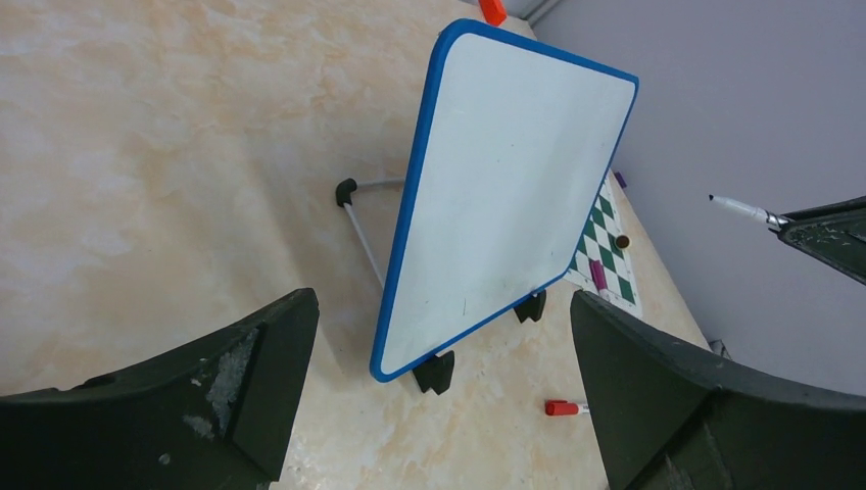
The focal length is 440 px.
Input: Which direction, right or left, do you sweep the white marker seen at (756, 213) to get it closer to the gripper, as the camera sees it?
Output: left
Input: Would a sideways shift to the camera's left take the gripper away from or toward the white marker seen at (756, 213)?
Output: away from
